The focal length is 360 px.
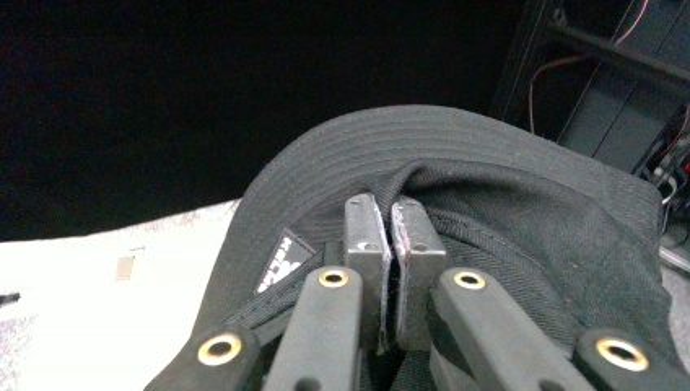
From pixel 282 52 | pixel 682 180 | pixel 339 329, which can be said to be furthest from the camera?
pixel 682 180

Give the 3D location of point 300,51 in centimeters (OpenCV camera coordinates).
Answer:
(-12.4, -40.4, 99.3)

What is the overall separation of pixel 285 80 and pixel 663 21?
3.457ft

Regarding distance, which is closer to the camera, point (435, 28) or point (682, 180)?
point (435, 28)

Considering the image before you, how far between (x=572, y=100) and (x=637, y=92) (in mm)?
174

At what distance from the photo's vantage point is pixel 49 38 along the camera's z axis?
0.787m

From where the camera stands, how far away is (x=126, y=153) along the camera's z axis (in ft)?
3.281

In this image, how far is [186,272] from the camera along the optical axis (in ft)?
1.542

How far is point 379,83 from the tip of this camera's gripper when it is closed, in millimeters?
1092

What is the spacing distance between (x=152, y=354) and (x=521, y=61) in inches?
50.23

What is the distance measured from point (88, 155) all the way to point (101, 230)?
0.908 feet

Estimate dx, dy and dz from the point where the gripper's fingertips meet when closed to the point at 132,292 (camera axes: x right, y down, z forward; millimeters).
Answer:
(-276, 116, 331)

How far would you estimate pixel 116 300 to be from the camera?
43.5 cm

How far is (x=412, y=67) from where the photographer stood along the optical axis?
1.138m

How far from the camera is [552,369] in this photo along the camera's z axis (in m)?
0.049

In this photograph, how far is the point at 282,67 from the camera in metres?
1.003

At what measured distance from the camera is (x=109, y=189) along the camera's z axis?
1.047 m

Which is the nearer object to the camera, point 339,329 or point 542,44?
point 339,329

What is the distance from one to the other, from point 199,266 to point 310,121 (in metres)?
0.743

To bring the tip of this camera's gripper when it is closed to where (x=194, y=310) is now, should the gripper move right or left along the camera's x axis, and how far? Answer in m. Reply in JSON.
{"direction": "left", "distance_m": 0.191}

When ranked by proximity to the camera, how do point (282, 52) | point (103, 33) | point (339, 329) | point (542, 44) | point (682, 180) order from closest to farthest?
point (339, 329) < point (103, 33) < point (282, 52) < point (542, 44) < point (682, 180)

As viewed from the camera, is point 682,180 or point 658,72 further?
point 682,180

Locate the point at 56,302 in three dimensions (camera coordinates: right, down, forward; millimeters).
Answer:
(-354, 131, 431)

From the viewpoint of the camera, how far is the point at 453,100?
1.271 meters

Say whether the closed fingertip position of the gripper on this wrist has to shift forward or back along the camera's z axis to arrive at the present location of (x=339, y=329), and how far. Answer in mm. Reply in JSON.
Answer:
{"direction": "back", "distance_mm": 54}

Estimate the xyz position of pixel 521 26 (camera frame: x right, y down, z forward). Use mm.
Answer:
(569, -541, 1129)

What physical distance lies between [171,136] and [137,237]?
318mm
